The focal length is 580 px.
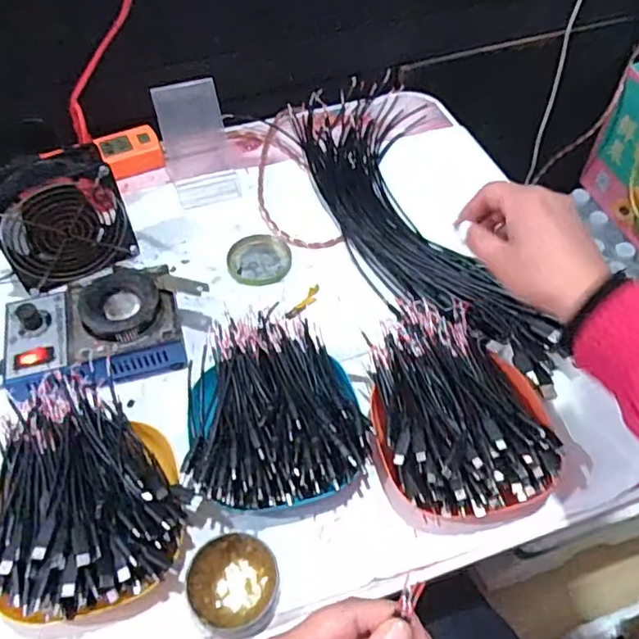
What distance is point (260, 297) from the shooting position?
59.0cm

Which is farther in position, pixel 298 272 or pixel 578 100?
pixel 578 100

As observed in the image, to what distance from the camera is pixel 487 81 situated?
87.8 cm

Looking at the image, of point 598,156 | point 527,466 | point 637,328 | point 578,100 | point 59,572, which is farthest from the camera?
point 598,156

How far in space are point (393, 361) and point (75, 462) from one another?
0.258 meters

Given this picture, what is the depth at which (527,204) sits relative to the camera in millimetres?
397

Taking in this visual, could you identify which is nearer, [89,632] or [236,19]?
[89,632]

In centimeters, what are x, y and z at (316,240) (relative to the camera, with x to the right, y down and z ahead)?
(-0.3, -8.6, 63.6)

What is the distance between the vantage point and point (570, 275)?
37.0 centimetres

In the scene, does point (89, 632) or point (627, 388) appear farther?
point (89, 632)

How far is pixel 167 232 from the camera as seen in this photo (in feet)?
2.120

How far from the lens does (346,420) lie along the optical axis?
45.9 centimetres

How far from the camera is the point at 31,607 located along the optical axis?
0.372 m

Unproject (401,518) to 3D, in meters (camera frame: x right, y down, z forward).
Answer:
(0.064, 0.154, 0.451)

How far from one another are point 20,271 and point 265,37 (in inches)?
17.80

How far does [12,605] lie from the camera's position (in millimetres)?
375

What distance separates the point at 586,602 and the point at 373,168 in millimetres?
722

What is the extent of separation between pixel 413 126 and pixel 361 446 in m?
0.468

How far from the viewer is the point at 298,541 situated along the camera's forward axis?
0.439 metres

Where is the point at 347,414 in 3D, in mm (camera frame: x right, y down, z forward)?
(22, 75, 464)

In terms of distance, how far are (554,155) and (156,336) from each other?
797 mm

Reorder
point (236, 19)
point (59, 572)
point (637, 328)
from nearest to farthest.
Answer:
point (637, 328) < point (59, 572) < point (236, 19)

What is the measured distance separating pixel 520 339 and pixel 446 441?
0.163 metres
